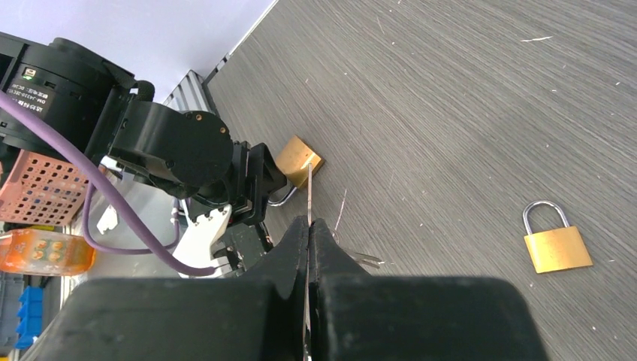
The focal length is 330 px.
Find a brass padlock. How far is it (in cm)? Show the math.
Pixel: (558, 252)
Edge pixels: (540, 201), (564, 268)
Apparent size = √((564 - 540)² + (268 - 201)²) = 71 px
Actual size ≈ 5.8 cm
Depth = focal length × actual size / apparent size = 330 × 5.8 / 71 = 27.0 cm
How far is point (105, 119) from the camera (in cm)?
24.0
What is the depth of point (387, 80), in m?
0.407
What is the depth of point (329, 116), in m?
0.446
